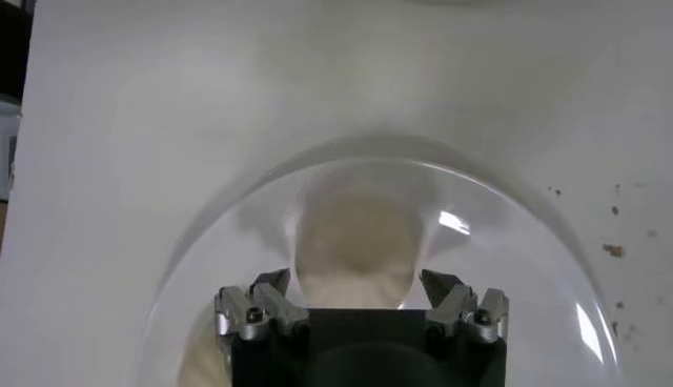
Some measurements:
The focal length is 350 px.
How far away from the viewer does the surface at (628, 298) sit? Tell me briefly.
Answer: I'd estimate 0.244 metres.
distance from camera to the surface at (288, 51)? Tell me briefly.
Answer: Its depth is about 0.258 metres.
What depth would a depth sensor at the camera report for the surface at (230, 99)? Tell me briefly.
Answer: That's 0.256 metres.
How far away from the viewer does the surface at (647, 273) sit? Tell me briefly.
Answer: 0.245 metres.
